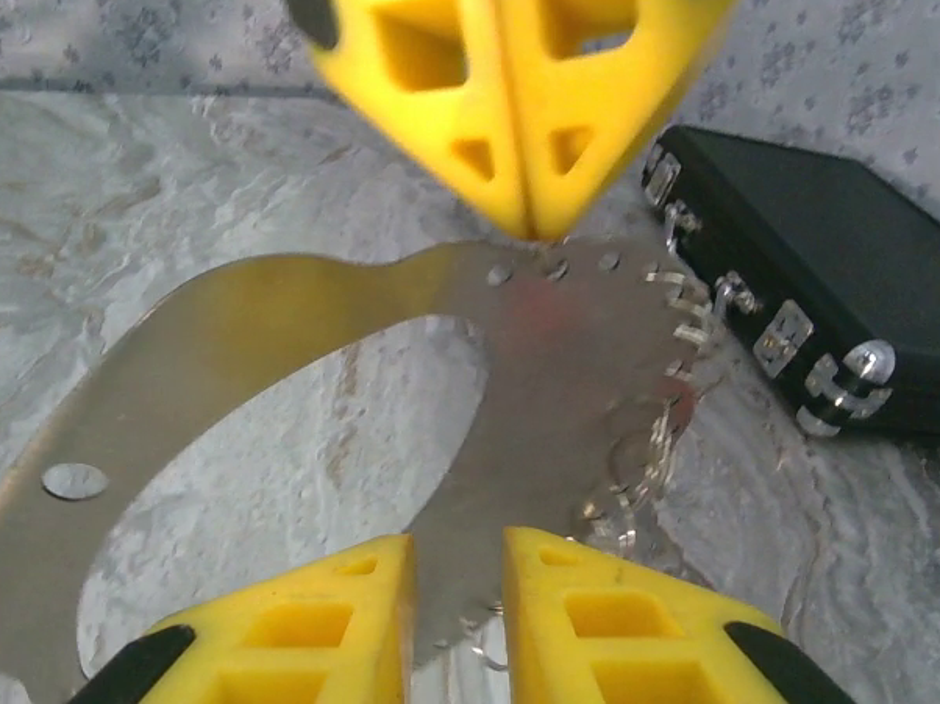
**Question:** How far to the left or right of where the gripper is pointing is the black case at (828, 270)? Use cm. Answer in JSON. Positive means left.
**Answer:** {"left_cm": -22.2}

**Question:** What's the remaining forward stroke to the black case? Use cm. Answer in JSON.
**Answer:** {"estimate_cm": 26.8}

